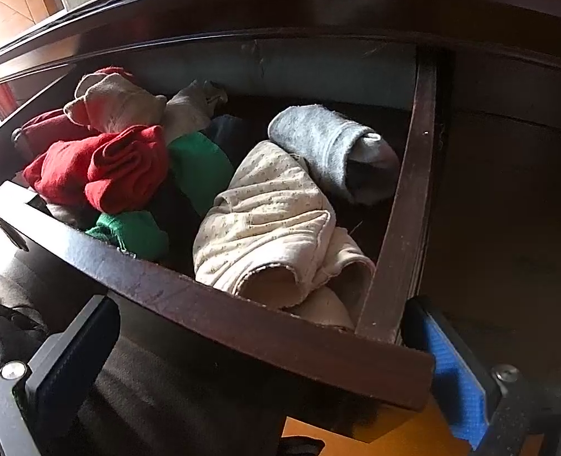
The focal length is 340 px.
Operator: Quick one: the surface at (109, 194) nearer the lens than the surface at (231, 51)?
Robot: yes
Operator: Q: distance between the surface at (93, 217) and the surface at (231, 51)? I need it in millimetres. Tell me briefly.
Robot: ~214 millimeters
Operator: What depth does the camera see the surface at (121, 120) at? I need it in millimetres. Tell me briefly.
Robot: Depth: 227 millimeters.
